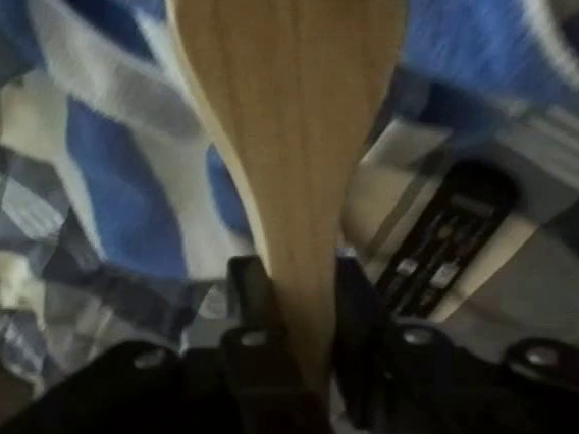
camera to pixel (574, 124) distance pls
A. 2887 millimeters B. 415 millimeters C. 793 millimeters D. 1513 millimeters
B. 415 millimeters
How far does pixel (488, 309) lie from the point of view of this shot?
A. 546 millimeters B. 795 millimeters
A. 546 millimeters
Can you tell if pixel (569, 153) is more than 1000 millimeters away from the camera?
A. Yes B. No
B. No
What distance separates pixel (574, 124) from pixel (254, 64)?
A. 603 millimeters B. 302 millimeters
B. 302 millimeters
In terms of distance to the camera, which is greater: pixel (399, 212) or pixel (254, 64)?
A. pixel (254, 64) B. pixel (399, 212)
B. pixel (399, 212)
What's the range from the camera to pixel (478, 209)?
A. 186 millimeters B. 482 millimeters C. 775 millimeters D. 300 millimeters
B. 482 millimeters
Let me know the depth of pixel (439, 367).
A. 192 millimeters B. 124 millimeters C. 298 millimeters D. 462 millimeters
B. 124 millimeters
